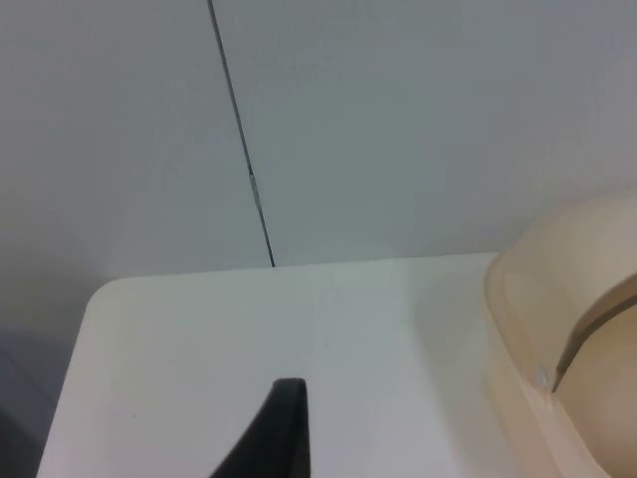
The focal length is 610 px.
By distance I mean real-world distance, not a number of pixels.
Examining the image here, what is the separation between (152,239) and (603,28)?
1.576 ft

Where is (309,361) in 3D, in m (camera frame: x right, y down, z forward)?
(-0.014, 0.116, 0.630)

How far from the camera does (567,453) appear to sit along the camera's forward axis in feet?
1.36

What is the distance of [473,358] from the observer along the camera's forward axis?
2.029 feet

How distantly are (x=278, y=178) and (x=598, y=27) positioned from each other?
30.9 centimetres

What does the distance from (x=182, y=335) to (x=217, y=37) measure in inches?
12.78

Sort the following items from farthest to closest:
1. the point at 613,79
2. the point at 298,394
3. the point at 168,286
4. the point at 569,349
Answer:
the point at 168,286, the point at 613,79, the point at 569,349, the point at 298,394

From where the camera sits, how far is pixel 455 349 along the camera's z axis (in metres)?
0.63

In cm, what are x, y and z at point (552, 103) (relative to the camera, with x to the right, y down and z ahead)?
(20.6, -13.1, 54.9)

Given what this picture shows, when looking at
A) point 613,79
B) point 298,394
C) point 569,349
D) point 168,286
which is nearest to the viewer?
point 298,394

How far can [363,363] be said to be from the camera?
623mm

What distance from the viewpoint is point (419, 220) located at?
2.182 ft

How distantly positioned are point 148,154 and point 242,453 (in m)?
0.51

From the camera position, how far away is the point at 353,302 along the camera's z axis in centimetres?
67.9

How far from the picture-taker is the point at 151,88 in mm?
523

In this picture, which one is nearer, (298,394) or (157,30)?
(298,394)

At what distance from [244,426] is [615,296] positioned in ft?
1.18

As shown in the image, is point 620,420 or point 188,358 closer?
point 620,420

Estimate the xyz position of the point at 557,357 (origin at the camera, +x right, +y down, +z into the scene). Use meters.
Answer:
(0.161, 0.073, 0.419)

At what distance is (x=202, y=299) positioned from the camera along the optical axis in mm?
699

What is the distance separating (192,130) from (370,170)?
0.18 m

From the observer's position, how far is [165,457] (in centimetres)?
57.2

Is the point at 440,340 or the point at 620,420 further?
the point at 440,340
